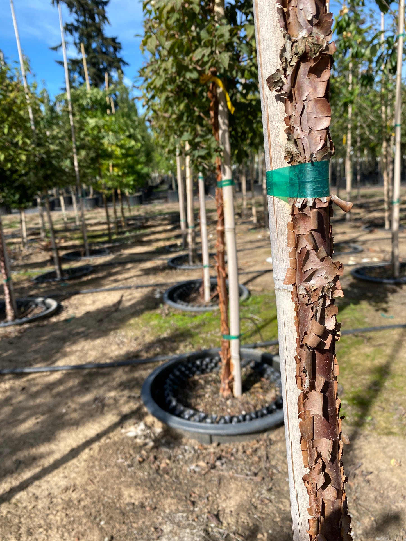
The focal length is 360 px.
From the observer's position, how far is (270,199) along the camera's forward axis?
1.07m

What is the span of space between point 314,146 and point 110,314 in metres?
5.31

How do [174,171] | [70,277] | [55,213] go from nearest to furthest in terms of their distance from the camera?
[70,277], [174,171], [55,213]

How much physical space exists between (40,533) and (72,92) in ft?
53.6

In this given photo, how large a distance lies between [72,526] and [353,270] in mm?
5837

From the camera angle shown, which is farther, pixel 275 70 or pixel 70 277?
pixel 70 277

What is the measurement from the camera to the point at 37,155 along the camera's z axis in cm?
722

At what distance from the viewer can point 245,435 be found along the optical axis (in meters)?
2.79

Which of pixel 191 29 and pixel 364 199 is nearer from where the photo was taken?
pixel 191 29

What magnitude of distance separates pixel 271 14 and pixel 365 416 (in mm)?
2979

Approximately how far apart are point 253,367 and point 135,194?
82.2ft

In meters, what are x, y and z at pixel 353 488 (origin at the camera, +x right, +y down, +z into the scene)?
(0.96, 1.40, 2.33)

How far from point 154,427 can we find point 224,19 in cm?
316

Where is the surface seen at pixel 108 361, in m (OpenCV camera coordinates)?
(-1.11, 1.07, 4.29)

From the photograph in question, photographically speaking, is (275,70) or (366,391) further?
(366,391)

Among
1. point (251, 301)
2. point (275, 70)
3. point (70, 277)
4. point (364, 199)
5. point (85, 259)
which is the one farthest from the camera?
point (364, 199)

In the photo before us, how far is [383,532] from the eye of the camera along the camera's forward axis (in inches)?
80.0

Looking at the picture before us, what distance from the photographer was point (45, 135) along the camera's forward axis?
7.66 metres

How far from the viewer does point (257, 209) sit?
18891 mm

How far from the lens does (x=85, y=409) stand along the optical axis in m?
3.40

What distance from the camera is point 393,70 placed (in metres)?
3.80

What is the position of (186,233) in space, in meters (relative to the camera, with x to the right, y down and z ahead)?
(-0.55, -1.23, 12.09)

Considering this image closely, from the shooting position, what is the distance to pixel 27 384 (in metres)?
3.93
